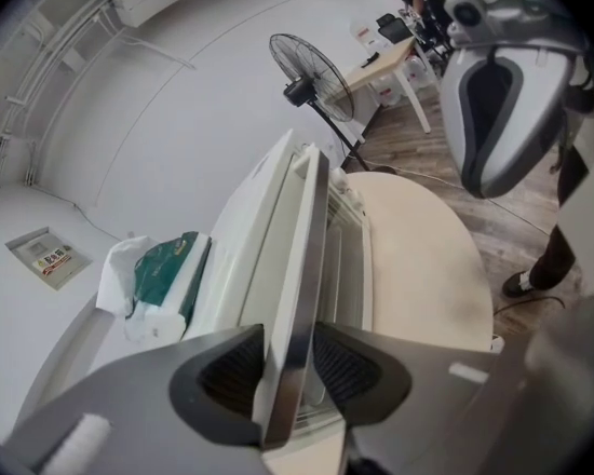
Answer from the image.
Input: is the metal door handle at (298, 284) more distant from the lens than the spot at (184, 178)
Output: no
Input: is the spot at (213, 151) more distant from the lens than the spot at (192, 294)
Output: yes
Input: is the spot at (252, 145) more distant from the lens than the spot at (162, 298)
Output: yes
Input: is the spot at (250, 105) more distant from the lens than the spot at (430, 271)
Output: yes
